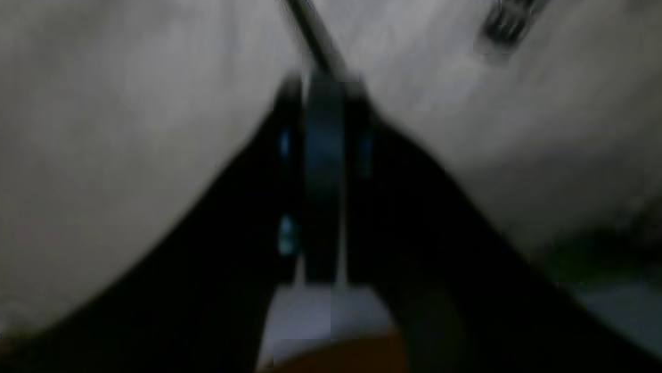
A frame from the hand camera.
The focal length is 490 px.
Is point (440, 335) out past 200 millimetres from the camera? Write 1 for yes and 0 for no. 0
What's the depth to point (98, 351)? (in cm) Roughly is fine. Approx. 5 centimetres.
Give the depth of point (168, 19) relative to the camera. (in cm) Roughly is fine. Approx. 33 centimetres.
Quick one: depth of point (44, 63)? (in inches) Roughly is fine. Approx. 13 inches.
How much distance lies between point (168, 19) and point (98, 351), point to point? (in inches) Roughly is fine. Approx. 13 inches.
